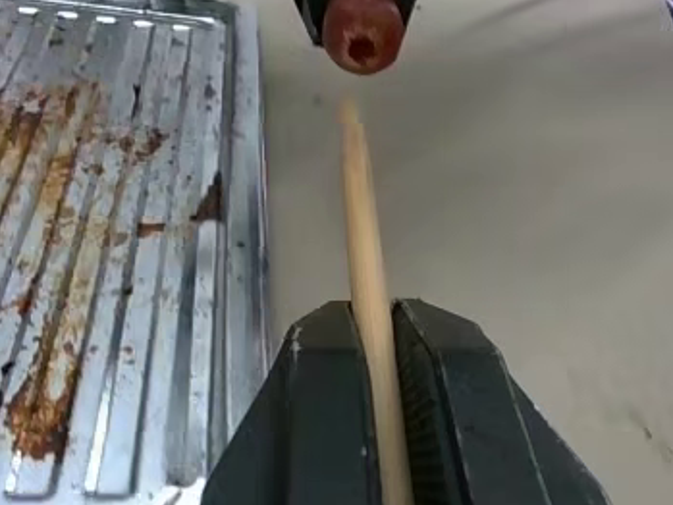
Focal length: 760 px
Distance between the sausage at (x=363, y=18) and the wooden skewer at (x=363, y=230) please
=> Roughly 5.0 cm.
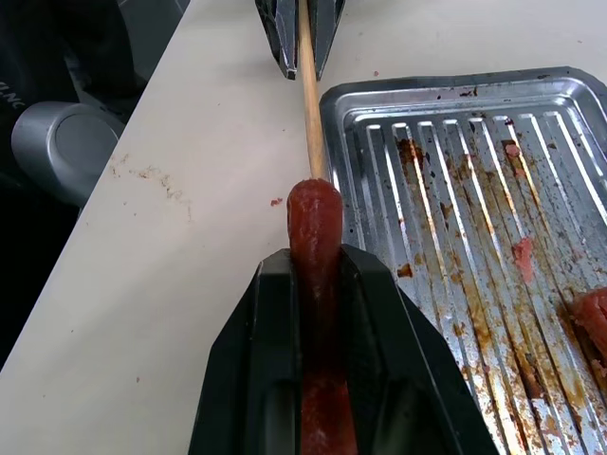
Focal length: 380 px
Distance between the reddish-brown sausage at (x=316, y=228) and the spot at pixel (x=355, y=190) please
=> Roughly 9.0 cm.
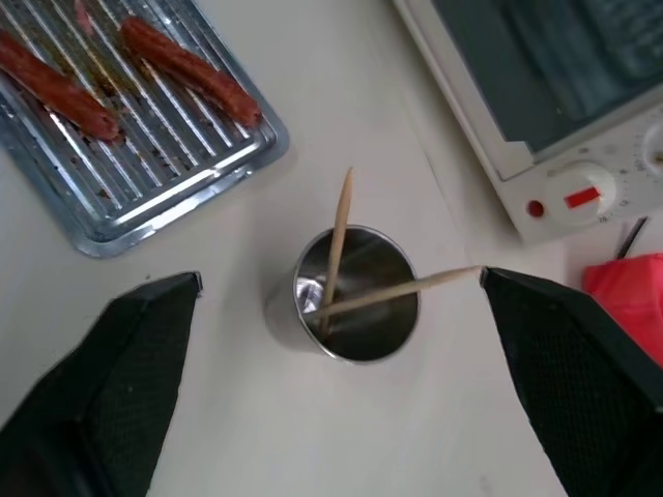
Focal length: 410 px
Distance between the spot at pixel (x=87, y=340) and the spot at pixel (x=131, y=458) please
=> Roughly 2.0 cm.
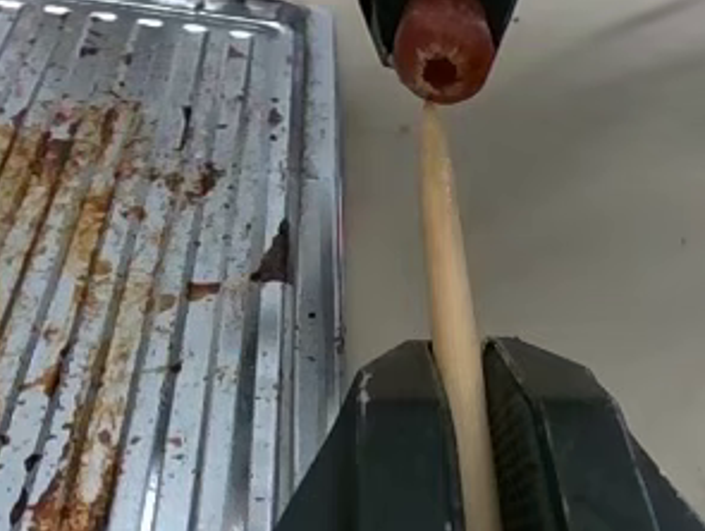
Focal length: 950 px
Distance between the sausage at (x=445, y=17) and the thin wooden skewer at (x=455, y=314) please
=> Roughly 8.5 cm.
